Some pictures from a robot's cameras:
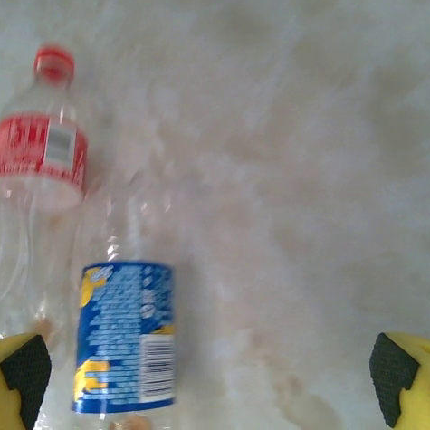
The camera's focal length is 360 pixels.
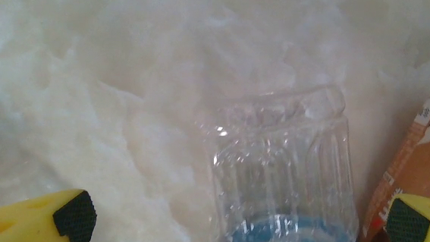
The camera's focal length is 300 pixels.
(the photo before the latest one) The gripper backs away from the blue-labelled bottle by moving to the right.
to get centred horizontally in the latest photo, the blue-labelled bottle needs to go left.
